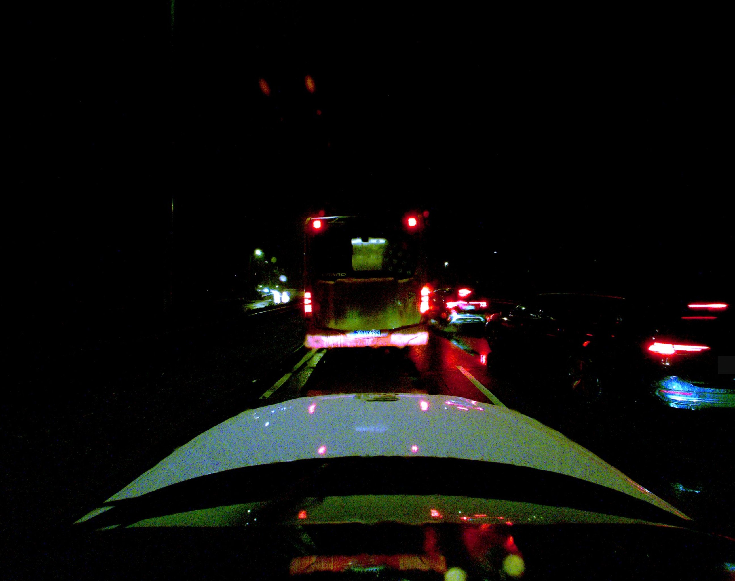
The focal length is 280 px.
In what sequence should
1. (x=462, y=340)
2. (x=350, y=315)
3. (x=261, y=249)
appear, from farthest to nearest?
(x=261, y=249), (x=462, y=340), (x=350, y=315)

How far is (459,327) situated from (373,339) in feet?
18.2

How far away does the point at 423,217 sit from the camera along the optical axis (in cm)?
564

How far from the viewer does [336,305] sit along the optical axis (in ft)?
18.0

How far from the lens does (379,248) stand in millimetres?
5487

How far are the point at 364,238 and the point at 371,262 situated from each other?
0.49 meters

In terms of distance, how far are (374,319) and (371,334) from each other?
0.31 meters

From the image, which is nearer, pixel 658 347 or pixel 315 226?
pixel 658 347

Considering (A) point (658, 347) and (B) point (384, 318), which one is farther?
(B) point (384, 318)

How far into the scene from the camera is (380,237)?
5.50 meters

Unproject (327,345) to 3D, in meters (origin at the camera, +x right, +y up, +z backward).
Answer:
(-0.90, -1.13, -5.49)

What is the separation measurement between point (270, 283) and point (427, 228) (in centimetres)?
6028

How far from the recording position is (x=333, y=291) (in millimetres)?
5537

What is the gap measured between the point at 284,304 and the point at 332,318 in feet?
27.7

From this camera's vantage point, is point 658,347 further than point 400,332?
No

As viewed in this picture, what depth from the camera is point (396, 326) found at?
5.50 metres

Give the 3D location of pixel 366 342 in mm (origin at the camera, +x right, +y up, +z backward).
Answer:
(-122, -1051, -5481)

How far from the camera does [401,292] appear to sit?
18.0 feet

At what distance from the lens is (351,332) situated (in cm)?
550

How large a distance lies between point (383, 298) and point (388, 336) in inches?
29.7

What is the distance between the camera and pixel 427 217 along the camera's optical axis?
18.0 feet

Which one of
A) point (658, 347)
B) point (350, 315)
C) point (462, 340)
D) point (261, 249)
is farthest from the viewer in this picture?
point (261, 249)

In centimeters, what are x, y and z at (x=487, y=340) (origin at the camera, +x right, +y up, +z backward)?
(292, -129, -697)
